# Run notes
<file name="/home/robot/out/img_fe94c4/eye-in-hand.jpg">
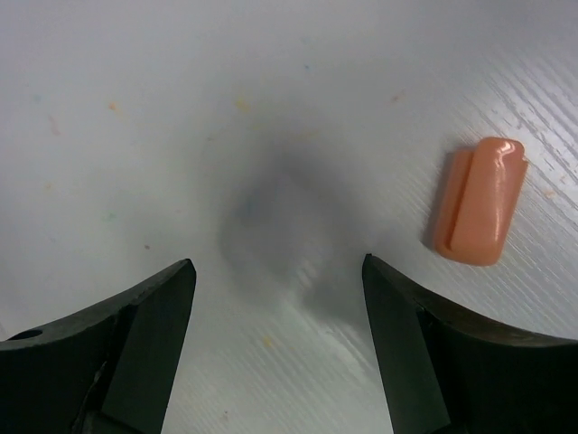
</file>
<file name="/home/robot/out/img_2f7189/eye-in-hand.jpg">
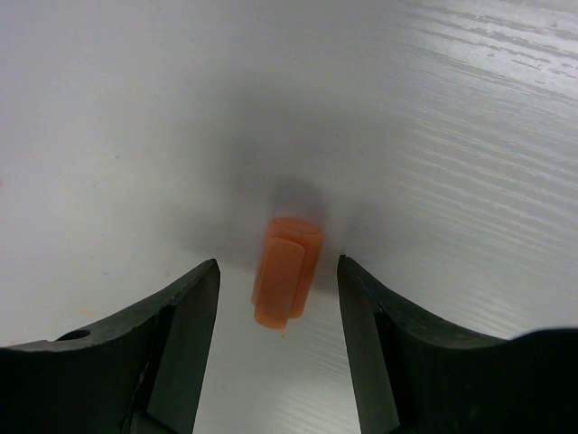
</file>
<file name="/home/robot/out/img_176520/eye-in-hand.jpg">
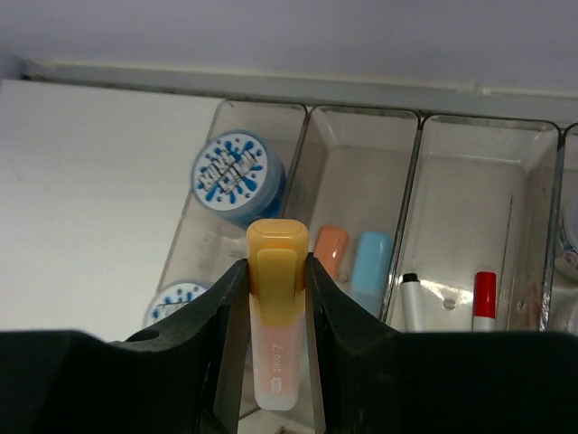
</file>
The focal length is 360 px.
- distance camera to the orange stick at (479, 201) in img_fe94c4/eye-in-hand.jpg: 12.4 centimeters
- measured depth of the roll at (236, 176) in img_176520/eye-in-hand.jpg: 24.2 centimeters
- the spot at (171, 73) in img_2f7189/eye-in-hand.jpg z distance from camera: 14.1 centimeters
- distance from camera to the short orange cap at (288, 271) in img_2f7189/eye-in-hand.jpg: 14.0 centimeters
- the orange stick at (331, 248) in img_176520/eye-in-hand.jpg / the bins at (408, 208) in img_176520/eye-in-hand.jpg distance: 6.6 centimeters
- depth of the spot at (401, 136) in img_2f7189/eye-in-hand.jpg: 12.8 centimeters
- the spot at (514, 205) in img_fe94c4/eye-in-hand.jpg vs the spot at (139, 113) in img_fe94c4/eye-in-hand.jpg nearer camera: the spot at (514, 205) in img_fe94c4/eye-in-hand.jpg
